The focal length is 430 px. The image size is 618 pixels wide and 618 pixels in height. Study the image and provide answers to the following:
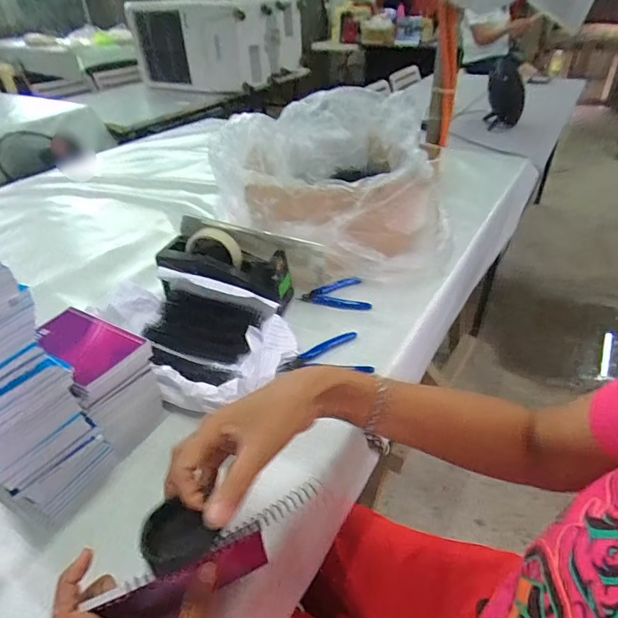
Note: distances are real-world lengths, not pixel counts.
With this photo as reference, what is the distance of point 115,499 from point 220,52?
236.7 cm

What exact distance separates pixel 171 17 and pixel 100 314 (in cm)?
211.2

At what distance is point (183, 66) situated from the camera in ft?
7.714

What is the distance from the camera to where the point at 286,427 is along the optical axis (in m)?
0.328

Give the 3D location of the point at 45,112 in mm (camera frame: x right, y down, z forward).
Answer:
(-1237, -924, 2024)

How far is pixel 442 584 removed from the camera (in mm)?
492

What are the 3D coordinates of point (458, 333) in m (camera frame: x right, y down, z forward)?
(0.479, 0.079, 1.383)

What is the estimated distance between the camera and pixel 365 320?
65.0 cm

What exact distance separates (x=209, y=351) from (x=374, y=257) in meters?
0.292

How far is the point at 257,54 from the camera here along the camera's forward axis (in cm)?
238.4

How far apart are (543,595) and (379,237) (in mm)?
480

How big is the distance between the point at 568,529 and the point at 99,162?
147.5 cm

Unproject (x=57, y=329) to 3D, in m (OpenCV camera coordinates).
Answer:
(-0.286, 0.024, 0.489)

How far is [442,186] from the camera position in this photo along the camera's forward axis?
106.5cm

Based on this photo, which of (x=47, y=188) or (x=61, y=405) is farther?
(x=47, y=188)

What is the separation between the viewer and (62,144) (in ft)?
5.539

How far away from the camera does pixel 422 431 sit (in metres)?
0.373

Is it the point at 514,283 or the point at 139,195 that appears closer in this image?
the point at 139,195

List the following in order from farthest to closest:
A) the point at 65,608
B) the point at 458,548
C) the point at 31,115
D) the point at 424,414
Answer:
the point at 31,115 > the point at 458,548 > the point at 424,414 > the point at 65,608

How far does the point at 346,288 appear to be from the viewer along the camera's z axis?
701 millimetres

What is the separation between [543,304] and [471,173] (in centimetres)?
79.6

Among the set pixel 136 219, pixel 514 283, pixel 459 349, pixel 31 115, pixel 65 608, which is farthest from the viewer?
pixel 31 115

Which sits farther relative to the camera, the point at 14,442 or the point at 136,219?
the point at 136,219
